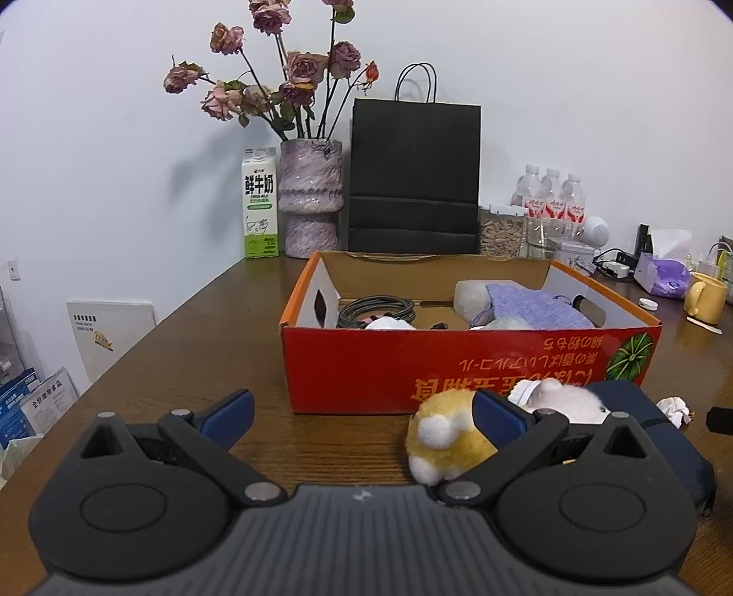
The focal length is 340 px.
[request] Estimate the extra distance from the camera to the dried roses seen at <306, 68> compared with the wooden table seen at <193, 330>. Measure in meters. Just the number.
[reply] 0.093
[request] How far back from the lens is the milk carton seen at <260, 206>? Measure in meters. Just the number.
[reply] 0.663
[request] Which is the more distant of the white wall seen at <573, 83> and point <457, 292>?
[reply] white wall seen at <573, 83>
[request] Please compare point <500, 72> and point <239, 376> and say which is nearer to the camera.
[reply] point <239, 376>
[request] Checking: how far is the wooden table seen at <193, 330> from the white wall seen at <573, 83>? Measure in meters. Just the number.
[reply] 0.973
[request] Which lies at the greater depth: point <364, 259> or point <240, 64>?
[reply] point <240, 64>
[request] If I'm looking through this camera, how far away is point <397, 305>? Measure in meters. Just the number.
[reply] 0.415
